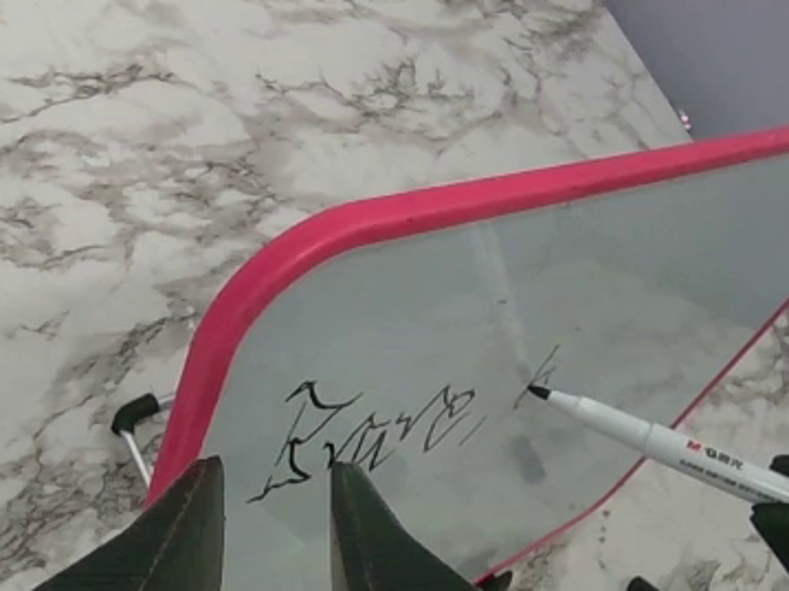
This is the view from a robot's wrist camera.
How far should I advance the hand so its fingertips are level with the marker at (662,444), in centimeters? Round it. 6
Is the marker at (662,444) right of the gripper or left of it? right
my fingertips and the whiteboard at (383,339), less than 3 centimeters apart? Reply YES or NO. NO
